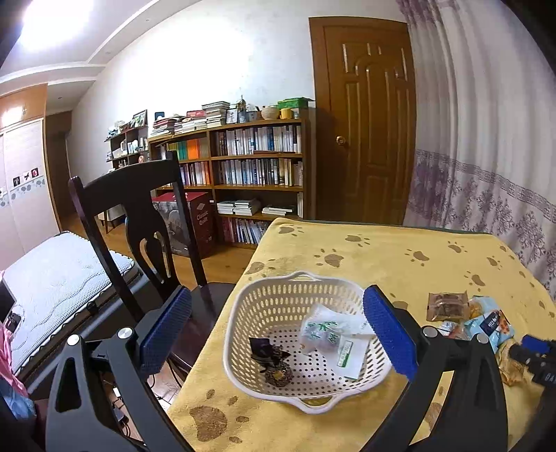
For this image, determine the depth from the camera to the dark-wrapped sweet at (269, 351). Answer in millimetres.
Approximately 169 millimetres
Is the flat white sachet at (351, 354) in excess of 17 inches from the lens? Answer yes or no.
No
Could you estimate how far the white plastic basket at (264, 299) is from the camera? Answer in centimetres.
Approximately 27.2 centimetres
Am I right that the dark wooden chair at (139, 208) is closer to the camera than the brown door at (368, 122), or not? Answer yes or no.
Yes
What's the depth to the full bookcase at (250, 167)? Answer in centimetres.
Approximately 171.3 centimetres
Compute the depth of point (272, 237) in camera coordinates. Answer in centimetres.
Approximately 49.8 centimetres
